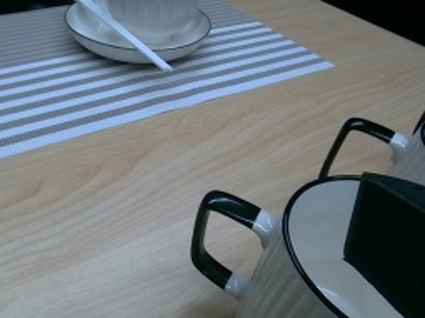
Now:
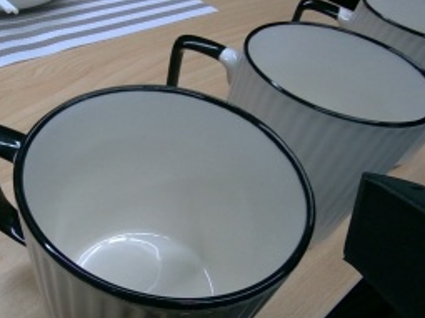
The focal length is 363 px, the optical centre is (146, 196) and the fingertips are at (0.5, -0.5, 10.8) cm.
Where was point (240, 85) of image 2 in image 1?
[409, 166]
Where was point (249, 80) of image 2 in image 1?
[421, 163]
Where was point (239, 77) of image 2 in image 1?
[408, 159]
